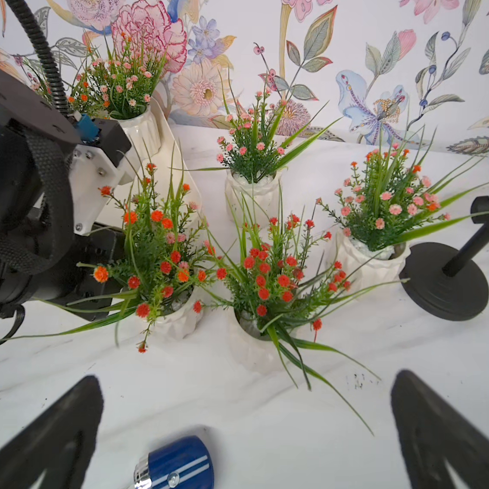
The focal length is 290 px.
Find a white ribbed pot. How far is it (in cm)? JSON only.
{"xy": [259, 194], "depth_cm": 42.0}
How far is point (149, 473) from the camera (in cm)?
26.6
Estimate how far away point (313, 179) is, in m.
0.549
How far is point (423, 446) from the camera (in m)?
0.083
